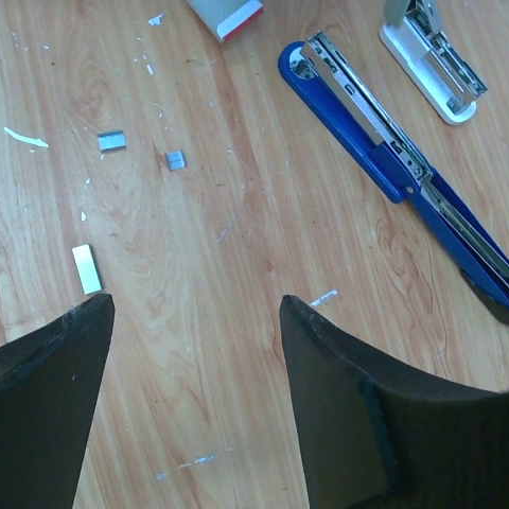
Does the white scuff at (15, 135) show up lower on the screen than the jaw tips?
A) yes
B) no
B
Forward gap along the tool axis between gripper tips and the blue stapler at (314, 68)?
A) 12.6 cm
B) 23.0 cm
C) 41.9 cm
B
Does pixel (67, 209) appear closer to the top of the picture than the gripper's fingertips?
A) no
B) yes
B
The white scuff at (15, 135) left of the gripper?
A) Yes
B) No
A
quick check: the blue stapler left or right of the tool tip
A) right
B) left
A
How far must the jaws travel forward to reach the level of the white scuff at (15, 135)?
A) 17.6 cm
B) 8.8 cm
A
